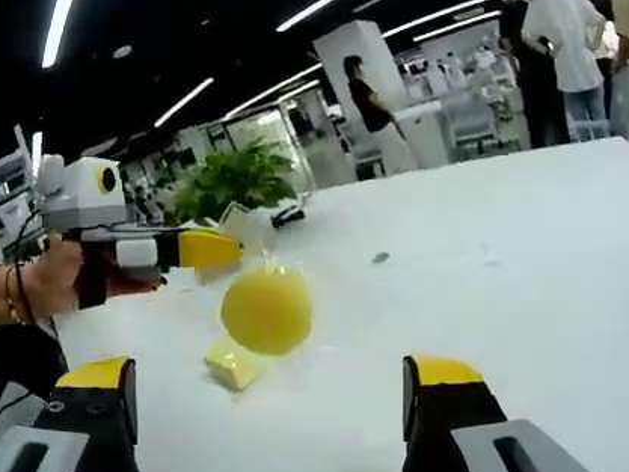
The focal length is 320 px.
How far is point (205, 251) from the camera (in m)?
0.248
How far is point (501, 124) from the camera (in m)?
2.370
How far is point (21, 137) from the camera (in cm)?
178.0
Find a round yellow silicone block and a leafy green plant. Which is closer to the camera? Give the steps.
Round yellow silicone block: pixel (264, 311), depth ≈ 23.9 cm
Leafy green plant: pixel (245, 175), depth ≈ 89.8 cm
Compare the depths: 23.9 < 89.8
Answer: round yellow silicone block
